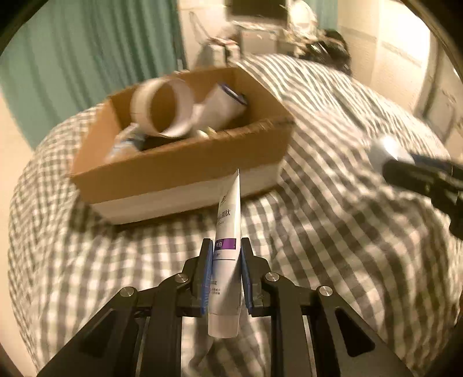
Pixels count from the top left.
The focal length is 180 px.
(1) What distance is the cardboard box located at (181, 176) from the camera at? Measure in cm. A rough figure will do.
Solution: 15 centimetres
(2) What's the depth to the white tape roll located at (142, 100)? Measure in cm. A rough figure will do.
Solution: 15 centimetres
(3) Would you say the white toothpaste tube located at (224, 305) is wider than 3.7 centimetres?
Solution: no
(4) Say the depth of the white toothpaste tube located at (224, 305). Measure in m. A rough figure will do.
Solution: 0.09 metres
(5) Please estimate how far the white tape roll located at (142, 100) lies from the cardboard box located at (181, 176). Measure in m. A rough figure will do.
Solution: 0.10 metres
